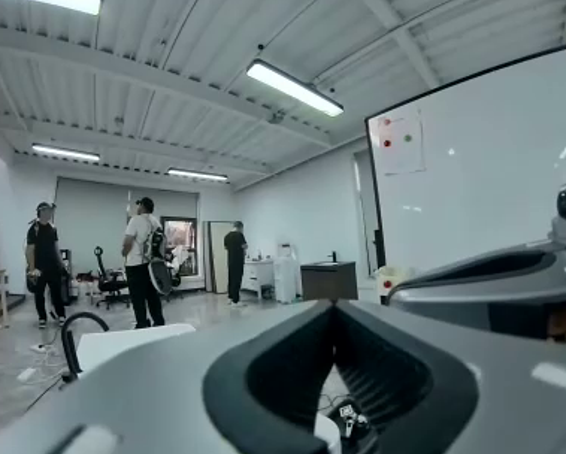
Prompt: The point at (165, 129) or the point at (377, 58), farther from camera?
A) the point at (165, 129)
B) the point at (377, 58)
Response: A

Prompt: What distance separates the point at (318, 126) from the camera?
A) 164 centimeters
B) 310 centimeters
Response: B

Prompt: Guess how far the point at (181, 162) is from the lens.
A) 428 centimeters
B) 605 centimeters
Response: A

Prompt: Find the real distance, not the image one, between the point at (181, 162) and the point at (377, 58).
A) 388 centimeters
B) 101 centimeters
C) 198 centimeters
D) 761 centimeters
Response: A

Prompt: how far is the point at (226, 60) from the point at (308, 106) in real life
A) 177 centimeters
B) 117 centimeters
C) 77 centimeters
Response: B

Prompt: What's the distance to the point at (256, 18) from the camera position?
A) 135 centimeters
B) 29 centimeters
C) 62 centimeters
Response: A

Prompt: Looking at this photo, is the point at (226, 60) or the point at (308, 106) farther from where the picture was taken?
A) the point at (226, 60)
B) the point at (308, 106)
Response: B

